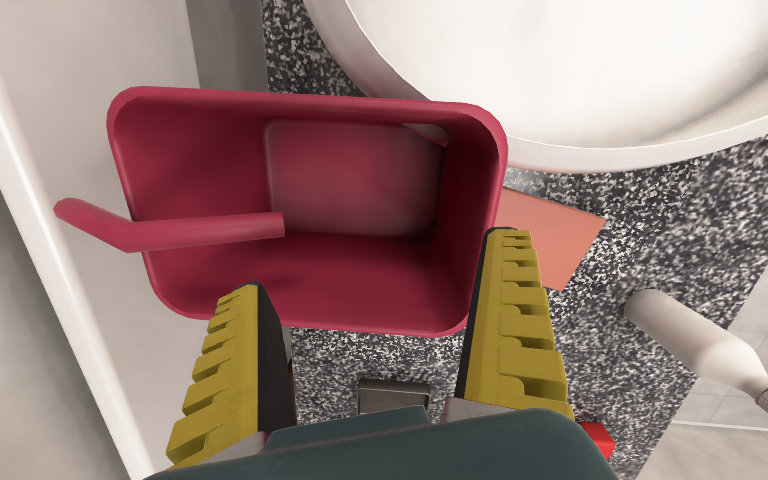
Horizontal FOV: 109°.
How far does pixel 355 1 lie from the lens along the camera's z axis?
0.353 metres

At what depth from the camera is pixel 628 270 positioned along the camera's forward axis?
1.553 ft

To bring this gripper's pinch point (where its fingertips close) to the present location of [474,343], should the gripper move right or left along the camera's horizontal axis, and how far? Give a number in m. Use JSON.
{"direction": "right", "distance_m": 0.028}

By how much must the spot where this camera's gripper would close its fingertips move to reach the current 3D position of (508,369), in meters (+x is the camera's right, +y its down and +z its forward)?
(0.031, 0.009, -0.078)

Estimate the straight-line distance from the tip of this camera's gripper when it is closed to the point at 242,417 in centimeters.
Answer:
8.1

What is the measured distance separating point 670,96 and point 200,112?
1.829 feet

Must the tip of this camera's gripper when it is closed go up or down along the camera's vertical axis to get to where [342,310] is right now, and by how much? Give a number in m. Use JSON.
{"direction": "down", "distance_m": 0.037}

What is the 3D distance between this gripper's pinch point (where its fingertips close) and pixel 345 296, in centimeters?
11.2

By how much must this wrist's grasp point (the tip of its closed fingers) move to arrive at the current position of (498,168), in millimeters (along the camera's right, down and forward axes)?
(71, -61, 22)

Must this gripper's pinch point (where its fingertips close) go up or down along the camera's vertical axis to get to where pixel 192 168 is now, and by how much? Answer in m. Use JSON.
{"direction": "up", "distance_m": 0.079}

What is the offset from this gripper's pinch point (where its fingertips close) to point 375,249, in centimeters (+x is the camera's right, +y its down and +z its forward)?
(-0.6, -0.8, 20.4)

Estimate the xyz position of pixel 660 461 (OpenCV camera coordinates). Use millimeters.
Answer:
(1477, 1183, 1485)

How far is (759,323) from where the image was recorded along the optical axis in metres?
1.420

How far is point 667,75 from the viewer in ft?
1.193

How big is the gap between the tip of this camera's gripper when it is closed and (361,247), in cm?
20.9

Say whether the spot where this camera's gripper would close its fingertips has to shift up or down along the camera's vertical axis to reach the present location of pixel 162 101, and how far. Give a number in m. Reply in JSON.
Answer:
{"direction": "up", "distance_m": 0.104}

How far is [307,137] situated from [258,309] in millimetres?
281

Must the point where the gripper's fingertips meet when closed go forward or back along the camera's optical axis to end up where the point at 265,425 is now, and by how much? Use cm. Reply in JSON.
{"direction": "back", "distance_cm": 7.3}

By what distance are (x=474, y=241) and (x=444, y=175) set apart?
0.159 meters

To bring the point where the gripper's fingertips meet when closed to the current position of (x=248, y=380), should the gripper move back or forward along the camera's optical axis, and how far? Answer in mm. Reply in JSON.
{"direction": "back", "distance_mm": 61}
